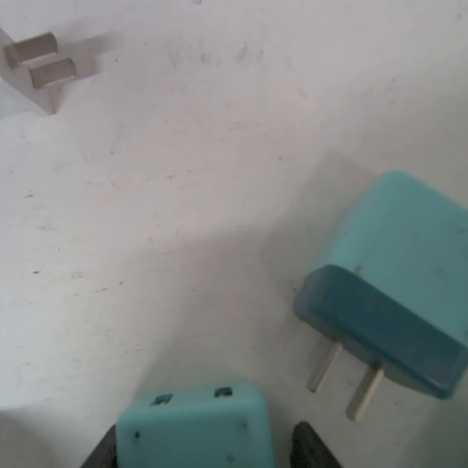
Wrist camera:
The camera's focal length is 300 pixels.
Operator: If a robot used the white plug located at column 13, row 69's position as its estimate of where the teal plug located at column 195, row 463 is, which way would that estimate be off in the image, left or right? Answer in JSON.
Robot: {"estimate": "left"}
Operator: Moving from the white plug located at column 13, row 69 to the teal plug located at column 195, row 463, does the horizontal pixel coordinate increase? Answer in JSON.
Robot: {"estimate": "yes"}
